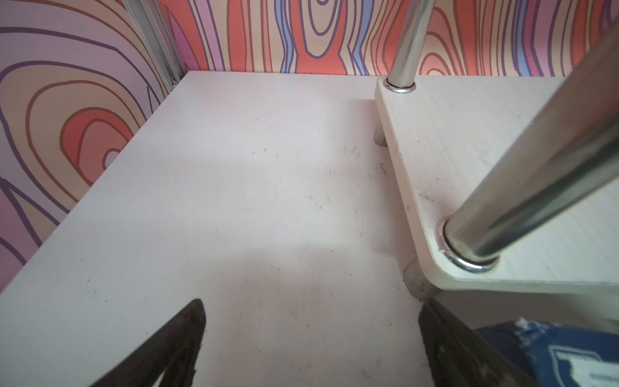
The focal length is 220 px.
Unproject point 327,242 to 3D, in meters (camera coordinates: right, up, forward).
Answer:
(0.015, -0.043, 0.189)

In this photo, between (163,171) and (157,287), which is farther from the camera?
(163,171)

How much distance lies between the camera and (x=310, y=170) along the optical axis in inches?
9.49

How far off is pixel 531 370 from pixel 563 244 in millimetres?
74

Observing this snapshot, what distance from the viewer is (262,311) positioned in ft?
0.516

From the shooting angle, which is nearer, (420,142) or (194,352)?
(194,352)

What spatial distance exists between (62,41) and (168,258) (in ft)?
0.930

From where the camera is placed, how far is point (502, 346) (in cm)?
9.0

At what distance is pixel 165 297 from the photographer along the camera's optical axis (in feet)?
0.535

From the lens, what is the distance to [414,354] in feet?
0.462

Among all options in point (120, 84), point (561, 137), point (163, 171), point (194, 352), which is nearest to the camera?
point (561, 137)

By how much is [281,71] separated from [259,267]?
361 mm

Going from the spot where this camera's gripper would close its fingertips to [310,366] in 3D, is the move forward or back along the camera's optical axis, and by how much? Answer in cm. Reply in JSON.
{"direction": "forward", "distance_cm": 4.3}

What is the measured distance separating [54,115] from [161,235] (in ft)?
0.672

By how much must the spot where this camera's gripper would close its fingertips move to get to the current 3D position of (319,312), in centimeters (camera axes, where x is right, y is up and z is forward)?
(0.6, -3.3, 6.1)

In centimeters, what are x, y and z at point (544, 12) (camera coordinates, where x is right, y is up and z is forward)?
(36.0, 25.6, 33.2)

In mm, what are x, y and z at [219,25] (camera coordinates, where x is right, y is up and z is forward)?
(-157, 262, 369)

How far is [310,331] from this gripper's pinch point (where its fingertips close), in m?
0.068

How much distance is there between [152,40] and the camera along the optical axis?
36.7cm

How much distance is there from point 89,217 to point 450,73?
0.556 meters

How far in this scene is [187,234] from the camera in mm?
195

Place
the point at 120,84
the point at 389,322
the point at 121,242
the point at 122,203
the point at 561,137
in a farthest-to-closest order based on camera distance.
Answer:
the point at 120,84 > the point at 122,203 > the point at 121,242 > the point at 389,322 > the point at 561,137

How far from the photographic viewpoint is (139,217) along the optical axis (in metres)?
0.206

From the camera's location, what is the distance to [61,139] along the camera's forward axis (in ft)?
0.834

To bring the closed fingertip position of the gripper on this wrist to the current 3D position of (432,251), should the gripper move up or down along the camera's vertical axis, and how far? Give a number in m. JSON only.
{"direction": "up", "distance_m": 0.021}

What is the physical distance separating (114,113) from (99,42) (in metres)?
0.085
